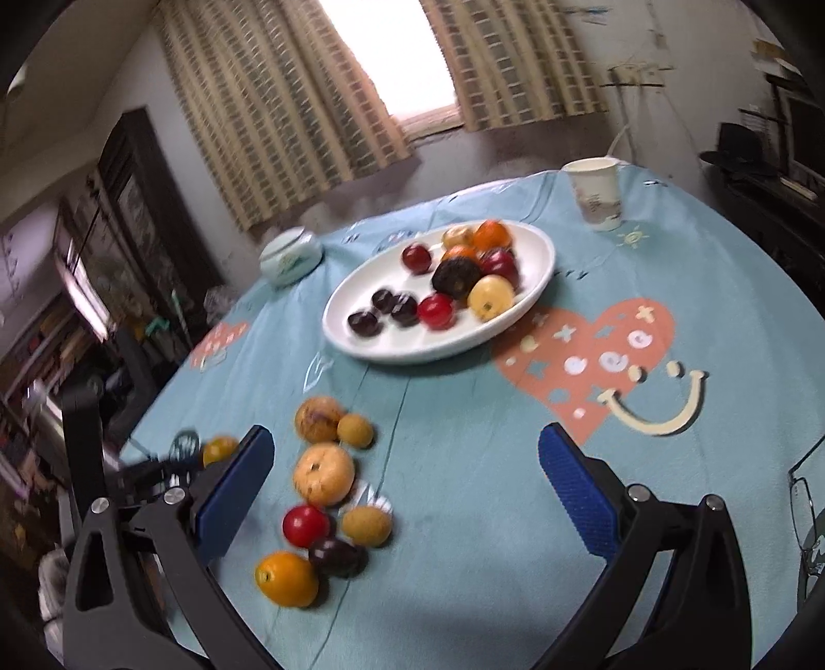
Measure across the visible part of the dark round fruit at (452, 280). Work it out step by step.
Actual size ≈ 3.9 cm
Opposite edges: (444, 293), (468, 258)
Size in pixels = √((468 - 444)² + (293 - 258)²) = 42 px
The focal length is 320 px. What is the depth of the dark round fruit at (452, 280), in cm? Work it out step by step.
Distance from the camera = focal length · actual size / size in pixels = 320 · 3.9 / 42 = 29.7 cm
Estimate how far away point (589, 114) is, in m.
0.737
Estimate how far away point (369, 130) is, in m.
0.893
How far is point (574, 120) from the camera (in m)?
0.773
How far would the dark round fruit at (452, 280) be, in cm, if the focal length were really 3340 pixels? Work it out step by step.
Distance from the camera = focal length · actual size / size in pixels = 3340 · 3.9 / 42 = 310.1 cm
